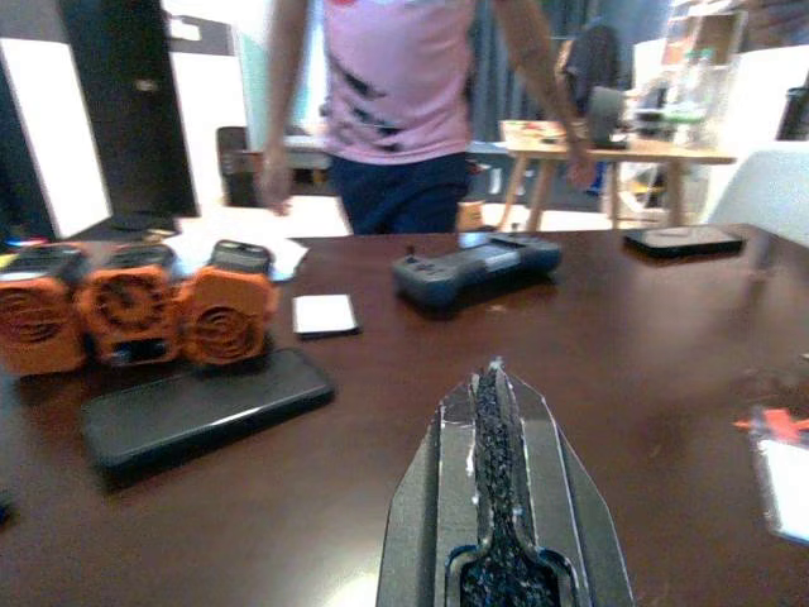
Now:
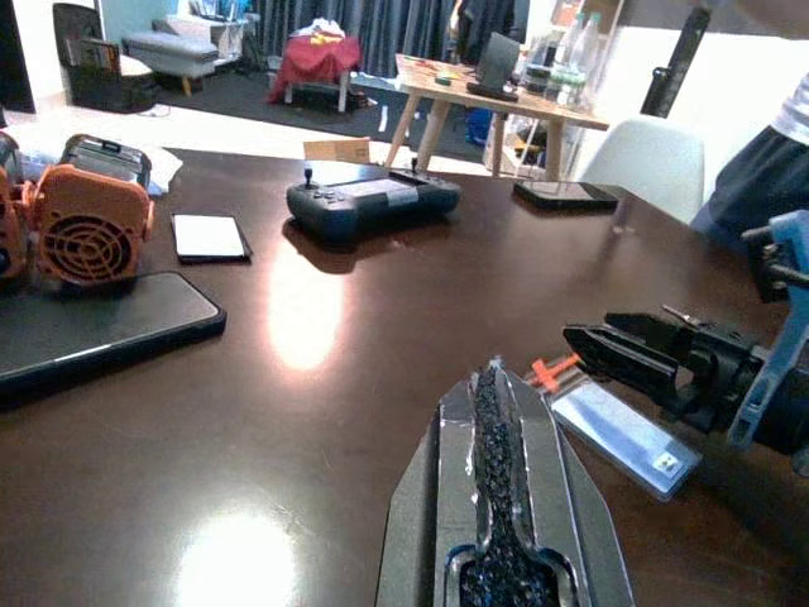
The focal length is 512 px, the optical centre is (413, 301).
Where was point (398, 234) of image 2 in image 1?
[500, 298]
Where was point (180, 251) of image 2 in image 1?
[299, 329]
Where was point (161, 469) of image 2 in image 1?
[275, 527]
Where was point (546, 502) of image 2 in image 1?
on the gripper
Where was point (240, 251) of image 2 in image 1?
[351, 325]
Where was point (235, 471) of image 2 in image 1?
[339, 530]
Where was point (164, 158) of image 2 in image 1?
[290, 248]
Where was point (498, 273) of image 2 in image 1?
[605, 329]
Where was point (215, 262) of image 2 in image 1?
[329, 336]
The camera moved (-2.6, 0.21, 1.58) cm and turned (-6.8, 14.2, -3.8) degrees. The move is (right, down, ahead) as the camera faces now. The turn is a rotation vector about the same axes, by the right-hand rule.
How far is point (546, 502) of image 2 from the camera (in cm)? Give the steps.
Match in image 1: it moves with the camera, so can't triangulate
Depth ≈ 7.2 cm
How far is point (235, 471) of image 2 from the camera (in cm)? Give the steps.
Match in image 1: (339, 530)
Lens distortion: small
Corrected for the turn = (339, 530) rotated by (6.8, -14.2, 3.8) degrees = (194, 464)
Shift in x = 194 - 235 = -41 px
Pixels from centre = 194 - 413 = -219 px
Depth = (focal length · move right - pixels from centre · move ahead) / shift = (512 · (-2.6) - (-219) · 1.58) / (-41) = (-1331.2 - (-346.02)) / (-41) = -985.18 / (-41) = 24.0 cm
